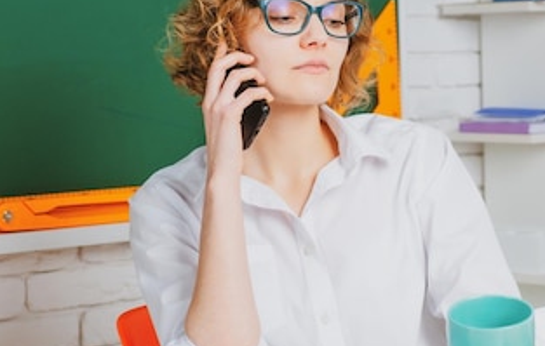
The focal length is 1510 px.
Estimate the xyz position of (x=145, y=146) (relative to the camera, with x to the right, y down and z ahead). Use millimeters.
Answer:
(-247, -51, 2945)

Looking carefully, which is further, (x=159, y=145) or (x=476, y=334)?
(x=159, y=145)

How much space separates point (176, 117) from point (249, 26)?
85 cm

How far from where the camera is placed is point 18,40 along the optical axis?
276 cm

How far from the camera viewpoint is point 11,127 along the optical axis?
9.09ft

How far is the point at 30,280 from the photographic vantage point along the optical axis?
2.82 m

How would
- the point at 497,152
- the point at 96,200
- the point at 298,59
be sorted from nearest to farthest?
the point at 298,59 < the point at 96,200 < the point at 497,152

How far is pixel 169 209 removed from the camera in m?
2.21

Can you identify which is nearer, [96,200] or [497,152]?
[96,200]

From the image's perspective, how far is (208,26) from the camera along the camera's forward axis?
87.8 inches

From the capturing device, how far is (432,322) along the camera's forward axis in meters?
2.20

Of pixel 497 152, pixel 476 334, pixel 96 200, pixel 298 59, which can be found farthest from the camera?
pixel 497 152

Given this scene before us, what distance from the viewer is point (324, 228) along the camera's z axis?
7.29ft

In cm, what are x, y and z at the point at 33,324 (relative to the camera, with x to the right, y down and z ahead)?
(-44, 28, 284)

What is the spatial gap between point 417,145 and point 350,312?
274 millimetres

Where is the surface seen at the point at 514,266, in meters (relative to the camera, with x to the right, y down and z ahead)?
(0.54, 0.21, 3.37)

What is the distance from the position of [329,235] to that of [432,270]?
16 cm

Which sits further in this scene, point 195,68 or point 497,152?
point 497,152

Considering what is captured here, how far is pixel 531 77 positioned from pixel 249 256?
4.71 feet

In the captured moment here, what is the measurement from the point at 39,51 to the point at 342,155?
0.80m

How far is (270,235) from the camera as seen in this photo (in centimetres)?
222

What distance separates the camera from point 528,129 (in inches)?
130

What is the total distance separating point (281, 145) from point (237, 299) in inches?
12.8
